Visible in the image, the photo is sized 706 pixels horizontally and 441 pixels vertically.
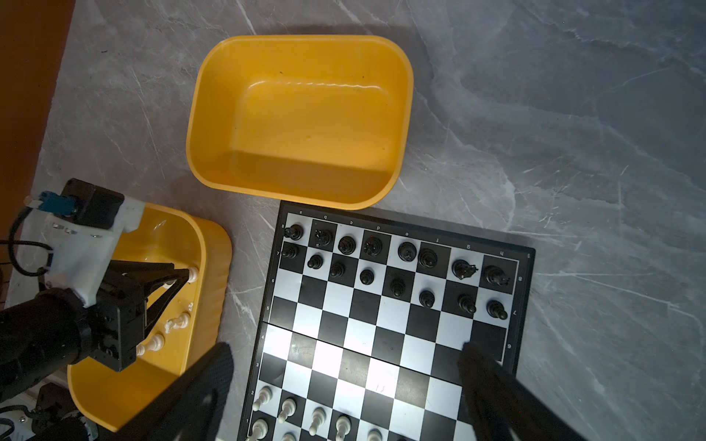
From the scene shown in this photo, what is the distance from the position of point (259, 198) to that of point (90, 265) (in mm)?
171

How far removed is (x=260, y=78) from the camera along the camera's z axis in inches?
12.99

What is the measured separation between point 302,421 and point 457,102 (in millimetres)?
388

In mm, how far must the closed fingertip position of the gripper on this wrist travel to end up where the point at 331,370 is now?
222

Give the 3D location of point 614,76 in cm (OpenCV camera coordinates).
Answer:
(28.0, -13.2, 25.7)

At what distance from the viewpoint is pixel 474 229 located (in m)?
0.276

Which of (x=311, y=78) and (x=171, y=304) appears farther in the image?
(x=171, y=304)

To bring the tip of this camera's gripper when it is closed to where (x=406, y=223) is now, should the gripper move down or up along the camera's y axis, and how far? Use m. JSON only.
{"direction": "up", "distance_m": 0.039}

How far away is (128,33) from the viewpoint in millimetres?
405

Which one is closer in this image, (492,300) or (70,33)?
(492,300)

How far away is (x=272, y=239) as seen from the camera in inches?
12.82

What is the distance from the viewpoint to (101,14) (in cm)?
42.2

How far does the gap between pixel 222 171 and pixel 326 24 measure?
229 millimetres

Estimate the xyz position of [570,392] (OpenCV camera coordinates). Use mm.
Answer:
(225, 167, 247)

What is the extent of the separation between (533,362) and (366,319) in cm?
17.4

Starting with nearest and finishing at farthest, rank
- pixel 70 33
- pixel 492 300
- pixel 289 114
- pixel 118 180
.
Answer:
pixel 492 300
pixel 289 114
pixel 118 180
pixel 70 33

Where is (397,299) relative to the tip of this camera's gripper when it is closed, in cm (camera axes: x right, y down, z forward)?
(5.8, 3.8, 17.7)

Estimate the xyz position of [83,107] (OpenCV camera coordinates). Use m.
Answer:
(-0.438, -0.166, 0.416)

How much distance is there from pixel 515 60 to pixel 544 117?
0.068 metres

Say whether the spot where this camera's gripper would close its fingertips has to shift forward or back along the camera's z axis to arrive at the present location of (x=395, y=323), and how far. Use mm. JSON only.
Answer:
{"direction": "forward", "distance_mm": 176}

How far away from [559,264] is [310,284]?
26.7 centimetres

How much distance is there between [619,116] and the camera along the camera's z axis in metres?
0.254

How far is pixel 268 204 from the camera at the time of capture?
13.00 inches

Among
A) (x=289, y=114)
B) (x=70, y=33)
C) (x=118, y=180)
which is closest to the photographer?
(x=289, y=114)

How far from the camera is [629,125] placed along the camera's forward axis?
0.825 ft

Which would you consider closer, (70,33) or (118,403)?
(118,403)

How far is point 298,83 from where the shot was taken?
32.4cm
